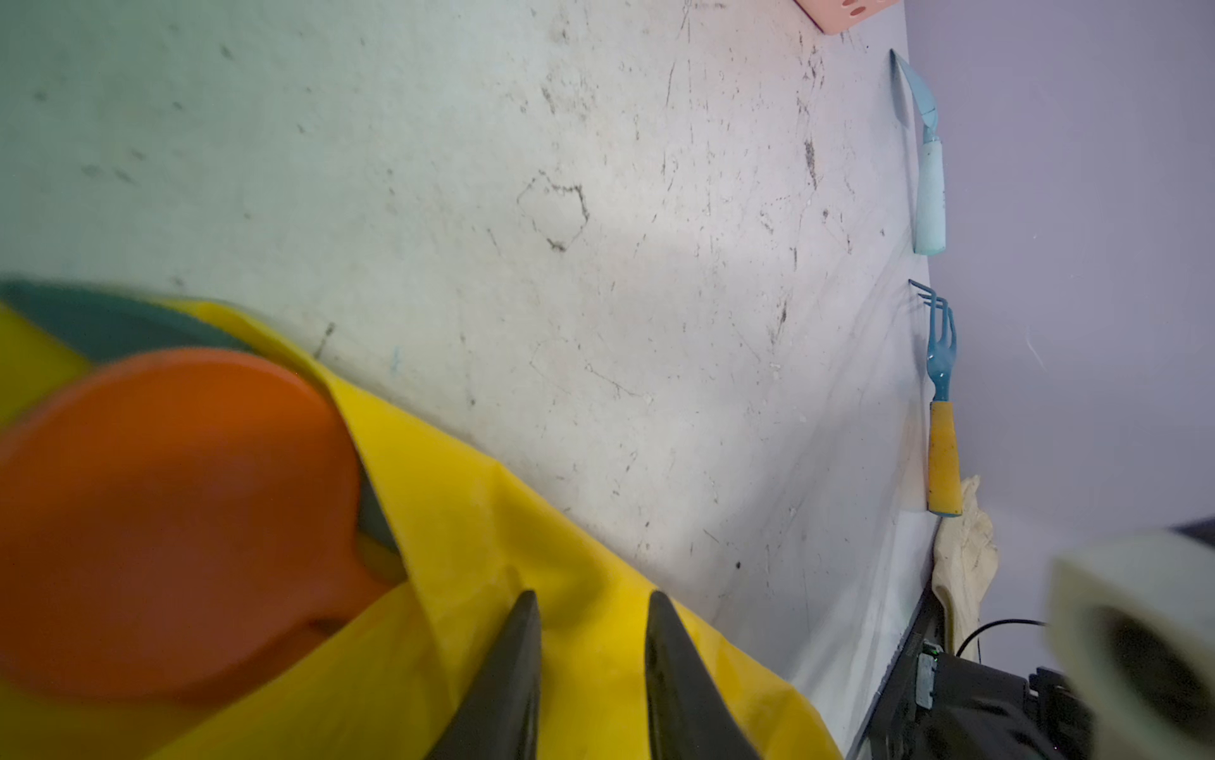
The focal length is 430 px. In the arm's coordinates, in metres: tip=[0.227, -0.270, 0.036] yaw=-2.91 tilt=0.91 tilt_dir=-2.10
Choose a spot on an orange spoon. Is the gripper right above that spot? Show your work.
Orange spoon: pixel (171, 513)
Where the gripper would land: (558, 605)
Offset right in the picture ≈ -0.069 m
Offset up in the picture ≈ 0.027 m
Picture right, in the arm's axes = (cos(yaw), sin(yaw)) = (cos(-2.91), sin(-2.91)) = (-0.973, -0.230)
Picture up, in the arm's axes = (-sin(yaw), cos(yaw)) = (0.230, -0.973)
Move = offset right · picture right + offset up · picture up = -0.069 · (-0.973, -0.230) + 0.027 · (0.230, -0.973) = (0.073, -0.010) m
New position = tip + move = (0.227, -0.270) + (0.073, -0.010) = (0.300, -0.280) m
Distance to move = √(0.073² + (-0.010)²) = 0.074 m
Lined up (within 0.02 m)? 0.074 ≥ 0.02, so no
